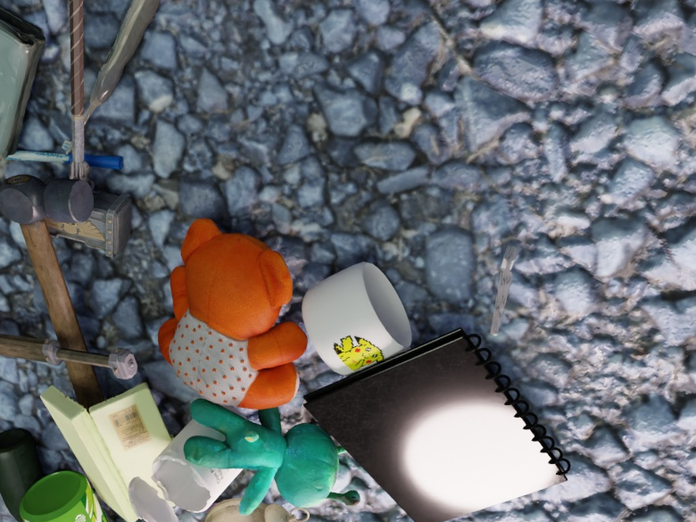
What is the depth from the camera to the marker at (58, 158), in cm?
81.9
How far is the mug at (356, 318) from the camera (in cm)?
76.1
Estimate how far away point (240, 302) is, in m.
0.745
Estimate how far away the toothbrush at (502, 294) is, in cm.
66.4
